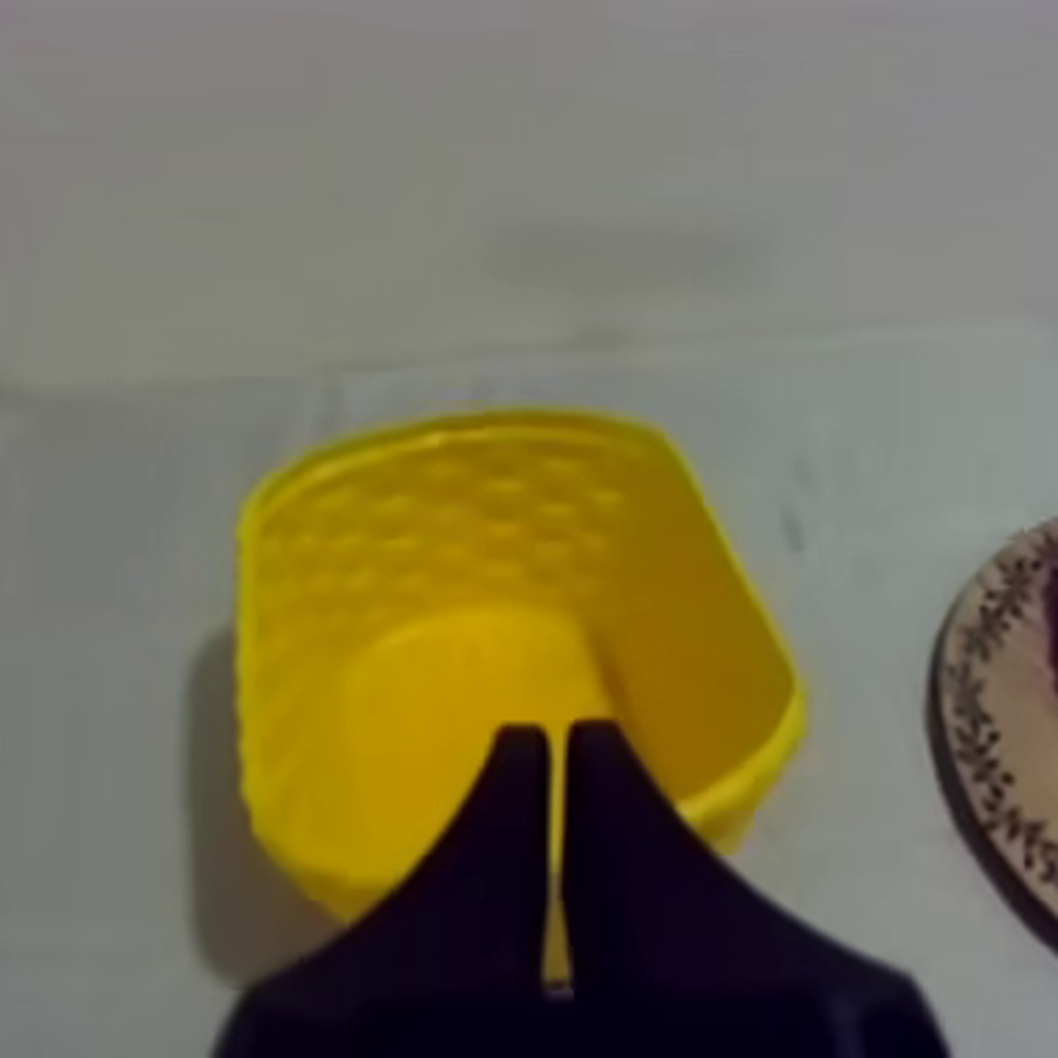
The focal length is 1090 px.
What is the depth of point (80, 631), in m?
0.56
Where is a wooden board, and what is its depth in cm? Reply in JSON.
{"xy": [1045, 783], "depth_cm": 44.6}
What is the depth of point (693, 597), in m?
0.45
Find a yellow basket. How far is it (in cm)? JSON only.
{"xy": [493, 581], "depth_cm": 54.0}
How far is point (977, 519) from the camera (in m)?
0.59
